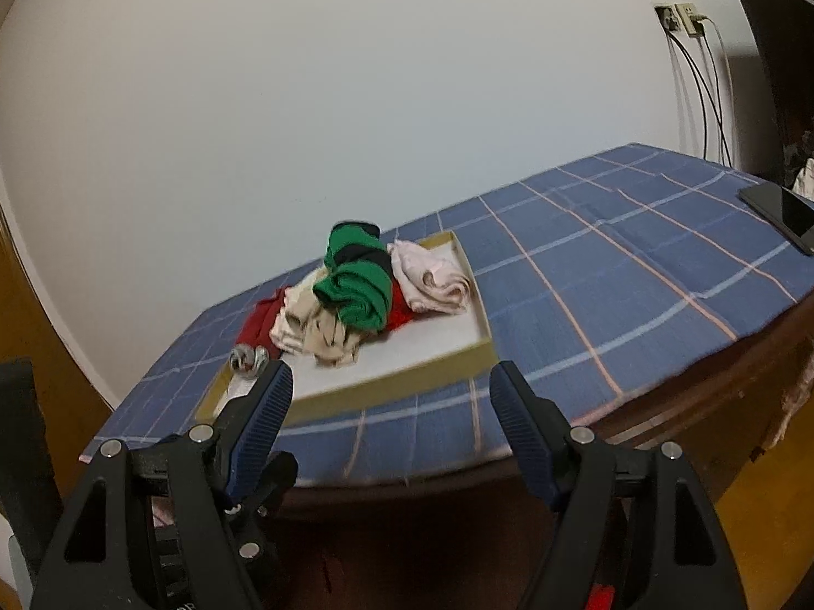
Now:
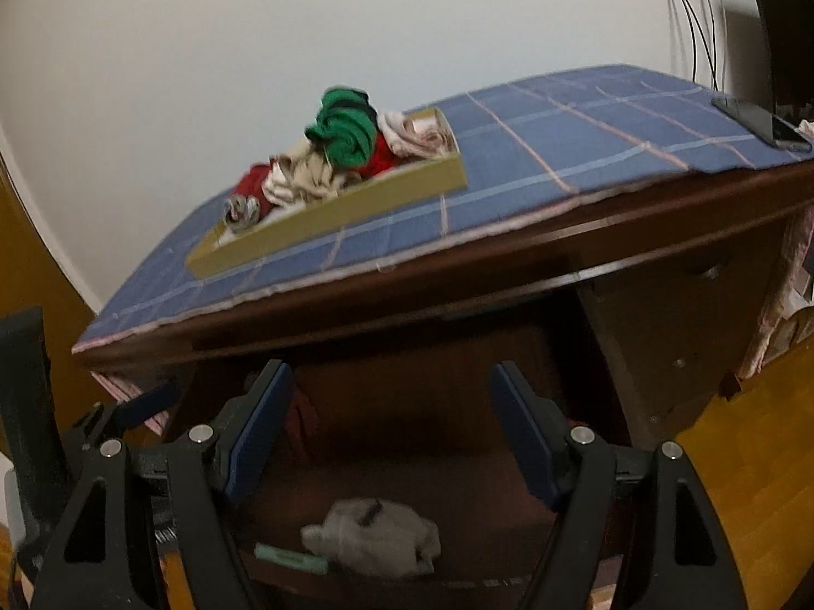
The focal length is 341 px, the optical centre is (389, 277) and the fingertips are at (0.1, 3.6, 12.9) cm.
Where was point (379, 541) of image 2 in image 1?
out of view
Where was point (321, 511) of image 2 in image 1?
out of view
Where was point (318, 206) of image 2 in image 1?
[334, 385]
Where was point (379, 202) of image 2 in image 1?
[402, 388]
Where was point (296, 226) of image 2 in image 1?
[312, 404]
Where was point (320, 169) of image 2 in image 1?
[332, 328]
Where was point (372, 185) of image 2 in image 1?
[393, 371]
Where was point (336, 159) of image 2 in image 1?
[350, 322]
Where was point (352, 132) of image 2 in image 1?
[366, 294]
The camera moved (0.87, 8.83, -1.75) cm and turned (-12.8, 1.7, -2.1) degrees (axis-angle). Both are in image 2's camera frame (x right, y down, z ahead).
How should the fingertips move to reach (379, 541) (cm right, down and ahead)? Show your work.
Same point in image 1: out of view, so can't triangulate
Depth by eye: about 20.4 cm
Right of the camera: about -0.8 cm
Down from the camera: about 20.5 cm
Offset = (right, down, depth) - fingertips = (-0.8, 20.5, 20.4) - (0.1, 3.6, 12.9) = (-0.9, 16.9, 7.5) cm
Would closing now pinch that exact spot? no
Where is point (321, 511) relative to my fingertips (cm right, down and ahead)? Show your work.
Same point in image 1: out of view, so can't triangulate
Depth by eye: about 24.4 cm
Right of the camera: about -5.9 cm
Down from the camera: about 20.6 cm
Offset = (right, down, depth) - fingertips = (-5.9, 20.6, 24.4) - (0.1, 3.6, 12.9) = (-6.0, 17.0, 11.5) cm
Would closing now pinch that exact spot? no
